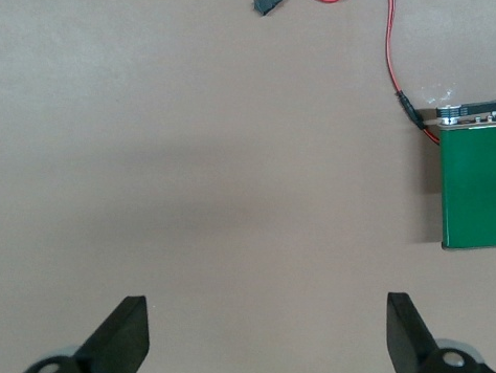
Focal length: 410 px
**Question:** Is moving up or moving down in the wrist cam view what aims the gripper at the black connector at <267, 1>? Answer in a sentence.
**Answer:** The answer is up.

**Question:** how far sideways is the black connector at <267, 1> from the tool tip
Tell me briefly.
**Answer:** Best guess: 2.5 centimetres left.

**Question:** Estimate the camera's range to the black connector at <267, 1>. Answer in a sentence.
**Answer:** It's 50.6 centimetres away.

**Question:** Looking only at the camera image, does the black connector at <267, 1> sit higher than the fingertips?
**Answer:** Yes.

